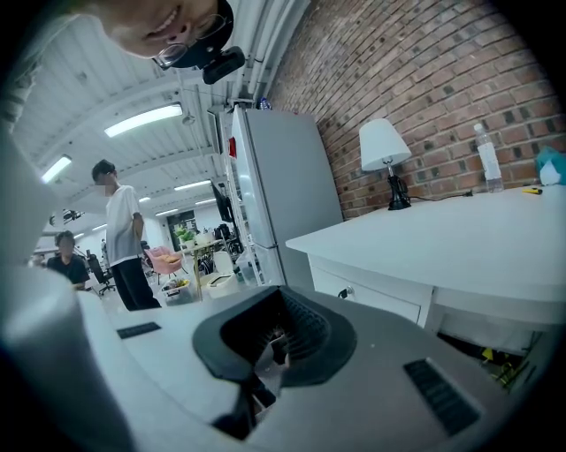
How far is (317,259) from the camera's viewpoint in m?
0.354

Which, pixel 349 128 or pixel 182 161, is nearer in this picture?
pixel 349 128

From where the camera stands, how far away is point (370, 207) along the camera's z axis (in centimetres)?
68.1

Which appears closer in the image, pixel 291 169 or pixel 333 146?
pixel 291 169

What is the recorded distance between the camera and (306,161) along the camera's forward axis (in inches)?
29.57

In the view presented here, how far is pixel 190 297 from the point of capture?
1401mm

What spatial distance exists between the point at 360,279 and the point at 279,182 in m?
0.588

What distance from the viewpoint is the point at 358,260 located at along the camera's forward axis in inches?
6.38

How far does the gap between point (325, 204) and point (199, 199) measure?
4084 millimetres

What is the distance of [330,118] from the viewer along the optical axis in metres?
0.742

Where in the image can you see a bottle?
(486, 158)

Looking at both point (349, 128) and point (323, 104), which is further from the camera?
point (323, 104)

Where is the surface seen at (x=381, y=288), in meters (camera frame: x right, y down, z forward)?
(0.169, 0.108, 0.178)

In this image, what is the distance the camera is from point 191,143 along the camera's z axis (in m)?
2.426

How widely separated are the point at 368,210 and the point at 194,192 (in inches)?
174.09

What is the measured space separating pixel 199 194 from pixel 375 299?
4.538m

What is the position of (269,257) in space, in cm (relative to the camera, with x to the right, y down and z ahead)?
(-5.1, 17.1, 66.2)

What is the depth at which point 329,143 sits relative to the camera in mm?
831
